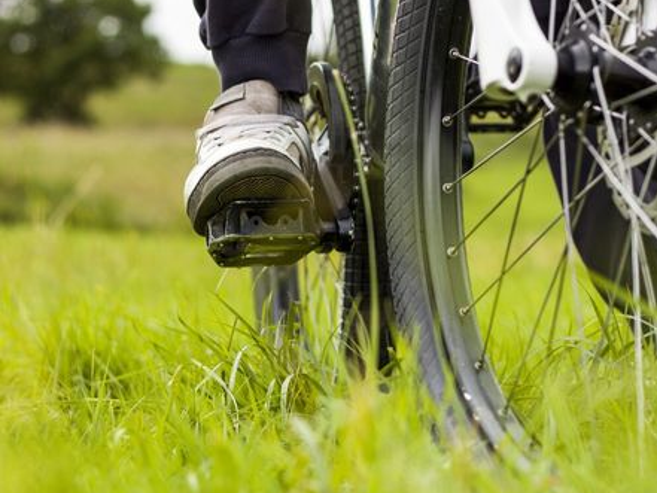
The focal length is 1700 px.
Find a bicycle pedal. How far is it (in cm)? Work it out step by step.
Pixel: (264, 233)
Opposite edges: (207, 240), (319, 225)
Apparent size = √((319 - 207)² + (240 - 225)²) = 113 px
Physical size ≈ 9.7 cm
Distance = focal length · physical size / apparent size = 1700 · 9.7 / 113 = 145.9 cm
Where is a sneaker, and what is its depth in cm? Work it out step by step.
Pixel: (249, 152)
Opposite edges: (192, 227), (292, 100)
Apparent size = √((292 - 192)² + (227 - 100)²) = 162 px
Physical size ≈ 13.9 cm
Distance = focal length · physical size / apparent size = 1700 · 13.9 / 162 = 145.9 cm
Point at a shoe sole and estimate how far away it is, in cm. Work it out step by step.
Pixel: (246, 185)
Opposite edges: (188, 201), (298, 169)
Apparent size = √((298 - 188)² + (201 - 169)²) = 115 px
Physical size ≈ 9.8 cm
Distance = focal length · physical size / apparent size = 1700 · 9.8 / 115 = 144.9 cm
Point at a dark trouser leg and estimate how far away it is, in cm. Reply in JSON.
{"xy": [601, 204], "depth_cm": 159.0}
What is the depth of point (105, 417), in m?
1.43
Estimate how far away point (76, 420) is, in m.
1.44
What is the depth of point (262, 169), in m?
1.44
